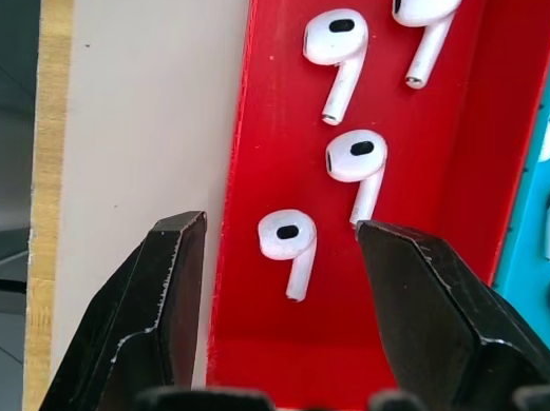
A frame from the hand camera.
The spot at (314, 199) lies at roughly 5.4 in from the camera.
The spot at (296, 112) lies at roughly 5.1 in from the camera.
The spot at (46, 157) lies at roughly 4.9 in from the camera.
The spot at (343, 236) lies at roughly 5.5 in from the camera.
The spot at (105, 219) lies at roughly 5.2 in from the camera.
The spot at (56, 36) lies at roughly 4.7 in from the camera.
